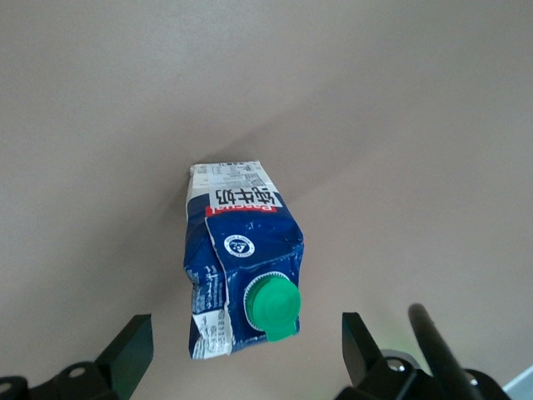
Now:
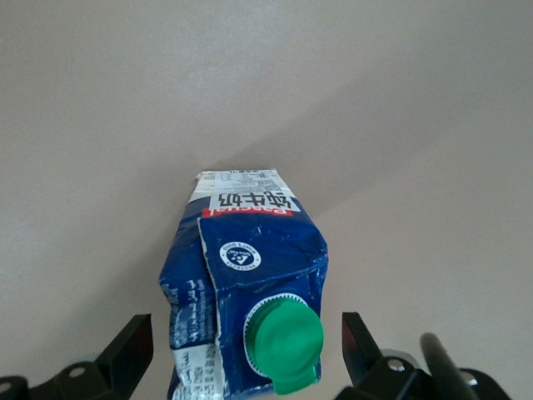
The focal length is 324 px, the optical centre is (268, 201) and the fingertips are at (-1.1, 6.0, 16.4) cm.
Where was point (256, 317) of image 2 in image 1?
[253, 290]
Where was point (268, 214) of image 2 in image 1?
[258, 211]
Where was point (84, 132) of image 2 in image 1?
[86, 132]
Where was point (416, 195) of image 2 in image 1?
[380, 178]
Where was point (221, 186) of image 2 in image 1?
[214, 180]
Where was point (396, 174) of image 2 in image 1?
[362, 162]
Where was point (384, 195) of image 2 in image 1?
[352, 180]
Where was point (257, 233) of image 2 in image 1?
[250, 227]
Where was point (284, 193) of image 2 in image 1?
[268, 188]
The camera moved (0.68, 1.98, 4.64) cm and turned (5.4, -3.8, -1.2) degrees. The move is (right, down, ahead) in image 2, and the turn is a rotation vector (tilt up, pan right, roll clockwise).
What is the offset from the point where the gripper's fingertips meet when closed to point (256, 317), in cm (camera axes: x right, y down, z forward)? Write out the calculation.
Match in image 1: (253, 290)
Lens distortion: small
Without the rotation = (253, 290) rotated by (-5.4, 3.8, 1.2) degrees = (272, 324)
Shift in x = 272 − 256 = 16 px
Pixels from centre = 272 − 268 = 4 px
Depth = (focal length × move right − pixels from centre × move ahead) ÷ shift = (324 × 0.68 − 4 × 4.64) ÷ 16 = (220.32 − 18.56) ÷ 16 = 201.76 ÷ 16 = 12.6 cm
Right of the camera = (x − centre x) × depth ÷ focal length = (256 − 268) × 12.6 ÷ 324 = -0.5 cm
Down from the camera = (y − centre y) × depth ÷ focal length = (317 − 201) × 12.6 ÷ 324 = 4.5 cm
From the fingertips = (right, down, depth) − fingertips = (-0.5, 4.5, 12.6) − (-1.1, 6.0, 16.4) = (0.6, -1.5, -3.8) cm
Would closing now pinch that exact spot? no
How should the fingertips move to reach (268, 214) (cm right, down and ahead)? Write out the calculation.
Match in image 1: (258, 211)
Lens distortion: small
Without the rotation = (258, 211) rotated by (-5.4, 3.8, 1.2) degrees = (279, 242)
Shift in y = 242 − 214 = 28 px
Pixels from centre = 242 − 201 = 41 px
Depth = (focal length × move down − pixels from centre × move ahead) ÷ shift = (324 × 1.98 − 41 × 4.64) ÷ 28 = (641.52 − 190.24) ÷ 28 = 451.28 ÷ 28 = 16.1 cm
Right of the camera = (x − centre x) × depth ÷ focal length = (268 − 268) × 16.1 ÷ 324 = 0.0 cm
Down from the camera = (y − centre y) × depth ÷ focal length = (214 − 201) × 16.1 ÷ 324 = 0.6 cm
From the fingertips = (right, down, depth) − fingertips = (0.0, 0.6, 16.1) − (-1.1, 6.0, 16.4) = (1.1, -5.4, -0.3) cm
Would closing now pinch that exact spot? no
